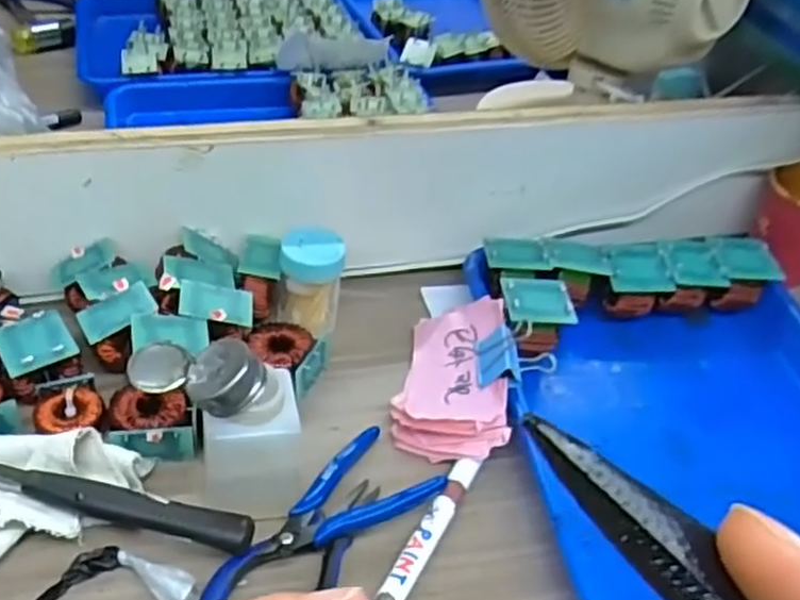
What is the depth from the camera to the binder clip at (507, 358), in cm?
50.7
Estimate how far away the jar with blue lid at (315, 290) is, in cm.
56.2
